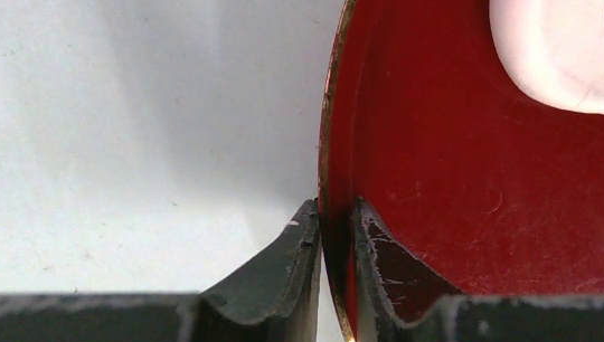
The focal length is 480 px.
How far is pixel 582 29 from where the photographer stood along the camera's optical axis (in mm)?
127

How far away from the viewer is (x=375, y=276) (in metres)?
0.087

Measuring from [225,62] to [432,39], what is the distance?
0.205 feet

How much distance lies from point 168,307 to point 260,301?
43 millimetres

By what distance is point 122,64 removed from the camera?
14.7 cm

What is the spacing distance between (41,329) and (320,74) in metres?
0.122

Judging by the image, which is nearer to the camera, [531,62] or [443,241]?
[531,62]

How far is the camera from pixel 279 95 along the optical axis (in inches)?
5.85

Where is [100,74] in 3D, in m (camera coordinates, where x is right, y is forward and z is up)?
(-0.060, 0.148, 0.029)

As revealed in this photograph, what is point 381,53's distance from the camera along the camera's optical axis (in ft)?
0.458

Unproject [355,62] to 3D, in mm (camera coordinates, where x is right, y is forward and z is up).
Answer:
(16, 138, 32)

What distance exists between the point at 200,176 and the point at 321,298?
0.057m

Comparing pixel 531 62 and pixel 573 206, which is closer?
pixel 531 62

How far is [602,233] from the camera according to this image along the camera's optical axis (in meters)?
0.151

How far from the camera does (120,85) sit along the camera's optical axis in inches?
5.84

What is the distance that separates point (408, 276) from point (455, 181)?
0.070 m

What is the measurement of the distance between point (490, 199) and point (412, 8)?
6.4 centimetres

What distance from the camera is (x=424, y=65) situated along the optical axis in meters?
0.140

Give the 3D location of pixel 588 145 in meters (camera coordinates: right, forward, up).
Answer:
(0.091, 0.145, 0.008)

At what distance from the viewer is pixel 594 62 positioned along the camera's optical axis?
13.1cm

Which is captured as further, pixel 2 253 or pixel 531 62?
pixel 2 253
